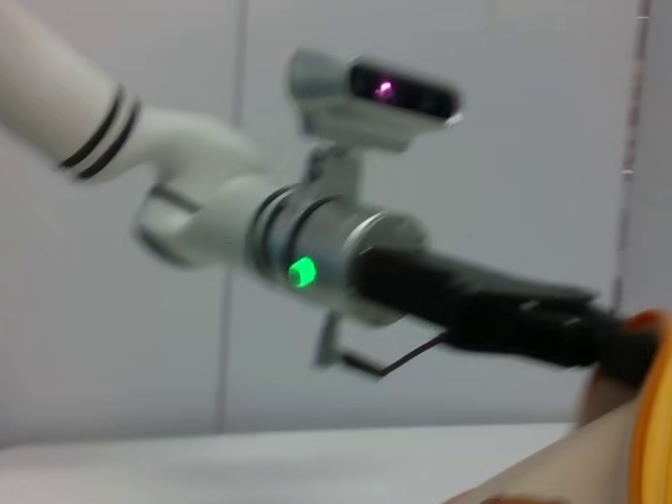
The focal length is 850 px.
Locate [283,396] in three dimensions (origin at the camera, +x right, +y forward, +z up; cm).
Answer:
(-5.1, 82.9, -14.0)

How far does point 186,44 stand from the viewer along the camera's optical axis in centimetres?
75.9

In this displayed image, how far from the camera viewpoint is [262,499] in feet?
2.211

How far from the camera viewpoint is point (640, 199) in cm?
88.9

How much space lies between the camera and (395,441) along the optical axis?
0.820 metres

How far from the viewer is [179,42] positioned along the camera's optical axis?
75.8 centimetres

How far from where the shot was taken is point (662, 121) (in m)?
0.860

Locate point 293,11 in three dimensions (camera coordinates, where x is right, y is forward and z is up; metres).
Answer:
(-0.038, 0.780, 0.219)

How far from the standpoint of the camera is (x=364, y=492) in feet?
2.290

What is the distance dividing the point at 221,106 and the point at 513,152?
29.7 centimetres

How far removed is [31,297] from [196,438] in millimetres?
197

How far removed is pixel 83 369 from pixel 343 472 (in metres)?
0.252

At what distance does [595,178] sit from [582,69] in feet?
0.368

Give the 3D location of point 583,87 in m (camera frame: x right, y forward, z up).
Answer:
(0.253, 0.870, 0.168)

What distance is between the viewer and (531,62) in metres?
0.851

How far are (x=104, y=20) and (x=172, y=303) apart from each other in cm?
25.6

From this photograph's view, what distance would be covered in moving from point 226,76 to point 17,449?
0.378 meters

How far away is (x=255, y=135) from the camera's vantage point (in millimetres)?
786
